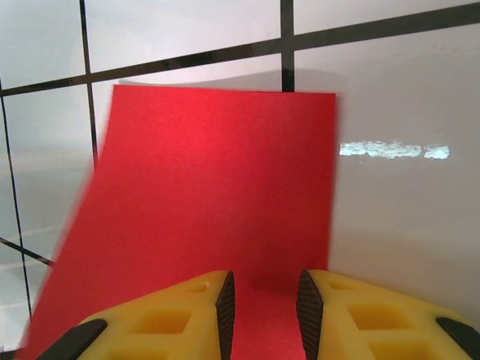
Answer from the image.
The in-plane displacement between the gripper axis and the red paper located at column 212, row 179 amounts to 0.018 metres left and 0.022 metres up.
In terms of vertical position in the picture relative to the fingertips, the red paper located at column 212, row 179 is further up.
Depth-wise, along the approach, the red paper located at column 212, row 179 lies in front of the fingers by 0.024 metres.
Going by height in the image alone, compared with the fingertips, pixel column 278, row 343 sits lower.
